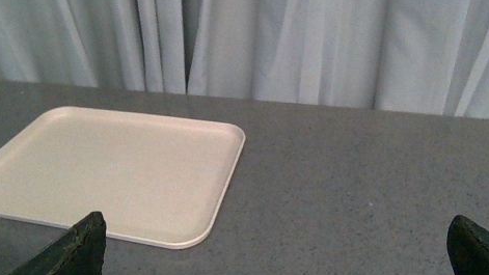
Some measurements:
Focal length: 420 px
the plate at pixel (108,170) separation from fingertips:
17.6 inches.
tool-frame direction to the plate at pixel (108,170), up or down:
Down.
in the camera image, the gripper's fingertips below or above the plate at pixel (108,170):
Below.
